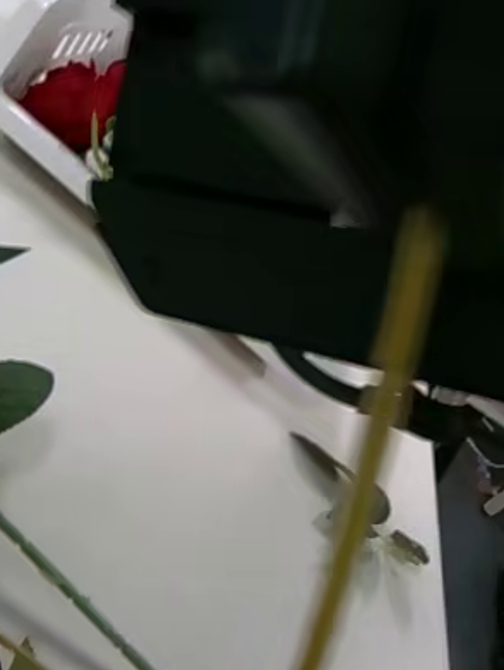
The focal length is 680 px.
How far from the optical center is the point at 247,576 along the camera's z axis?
419 mm

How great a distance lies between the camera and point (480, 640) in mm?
1987

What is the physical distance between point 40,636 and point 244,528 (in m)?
0.165

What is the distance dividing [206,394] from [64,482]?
162mm

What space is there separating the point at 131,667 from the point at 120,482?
103mm

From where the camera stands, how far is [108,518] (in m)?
0.377

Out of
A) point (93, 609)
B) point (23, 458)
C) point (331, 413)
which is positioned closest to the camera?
point (93, 609)

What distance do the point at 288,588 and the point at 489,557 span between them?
2.194 metres

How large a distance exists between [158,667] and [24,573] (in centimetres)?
8.0

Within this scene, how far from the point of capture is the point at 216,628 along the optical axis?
37.8 centimetres

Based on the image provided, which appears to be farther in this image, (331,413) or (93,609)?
(331,413)

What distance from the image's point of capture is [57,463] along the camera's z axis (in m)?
0.377

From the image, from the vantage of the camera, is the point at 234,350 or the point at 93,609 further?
the point at 234,350

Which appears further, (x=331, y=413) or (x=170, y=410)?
(x=331, y=413)

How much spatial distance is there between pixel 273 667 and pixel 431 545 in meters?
0.263

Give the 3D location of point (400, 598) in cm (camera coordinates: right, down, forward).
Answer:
(11.4, 20.2, 51.5)

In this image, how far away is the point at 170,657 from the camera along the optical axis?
346 millimetres

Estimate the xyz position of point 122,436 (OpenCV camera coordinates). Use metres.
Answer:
(-0.079, 0.062, 0.425)

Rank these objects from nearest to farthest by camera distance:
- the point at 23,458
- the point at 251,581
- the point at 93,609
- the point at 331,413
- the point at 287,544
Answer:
the point at 93,609
the point at 23,458
the point at 251,581
the point at 287,544
the point at 331,413

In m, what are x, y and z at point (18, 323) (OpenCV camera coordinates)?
(-0.144, -0.008, 0.427)

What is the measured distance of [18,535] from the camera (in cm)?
32.0

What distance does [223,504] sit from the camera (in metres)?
0.448

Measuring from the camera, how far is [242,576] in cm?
41.7
